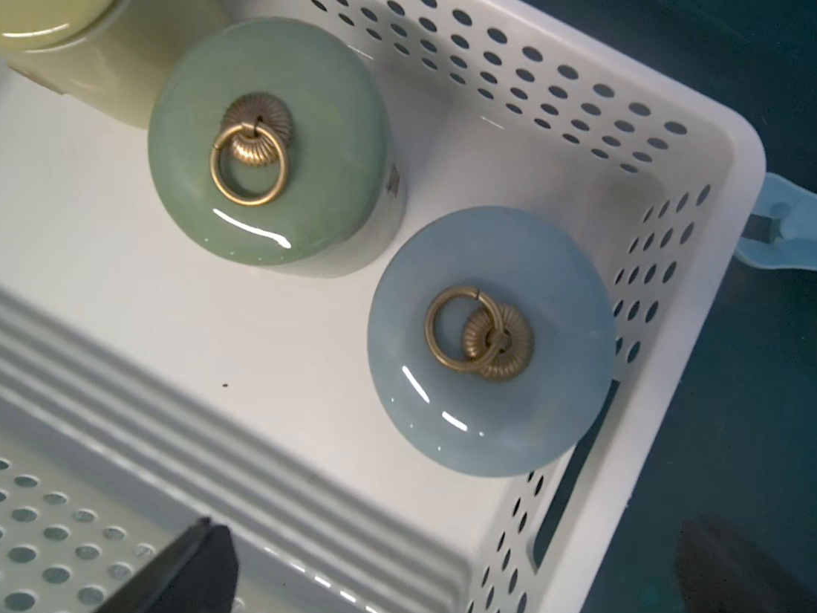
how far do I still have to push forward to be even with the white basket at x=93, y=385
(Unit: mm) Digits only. 131
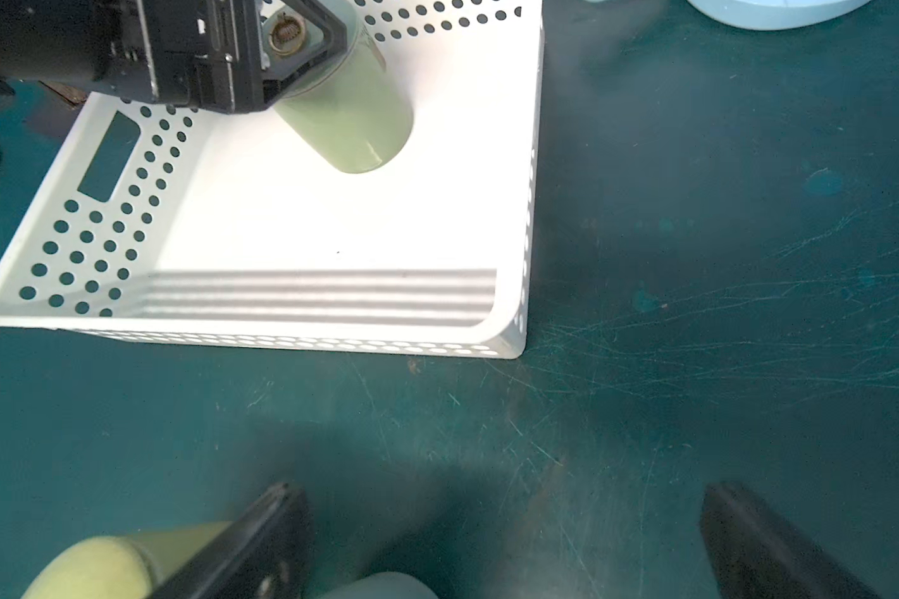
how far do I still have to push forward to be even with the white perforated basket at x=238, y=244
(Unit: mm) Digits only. 248
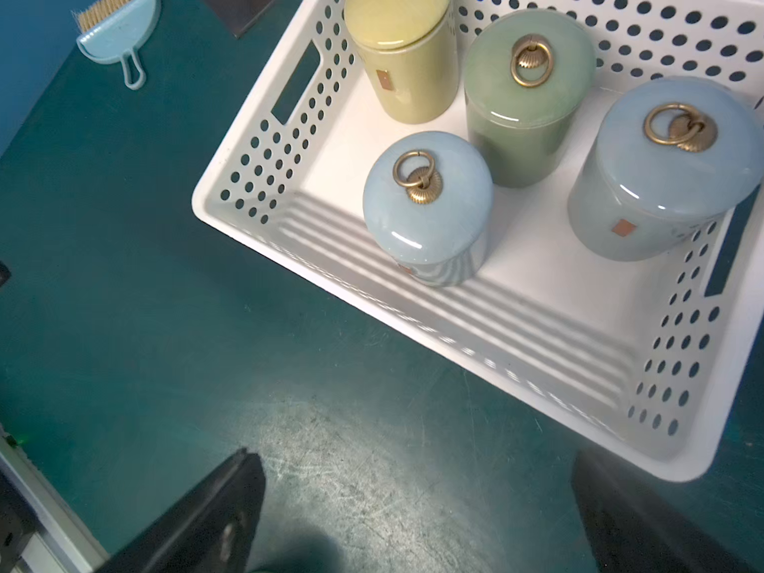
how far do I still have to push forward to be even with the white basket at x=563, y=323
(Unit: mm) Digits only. 157
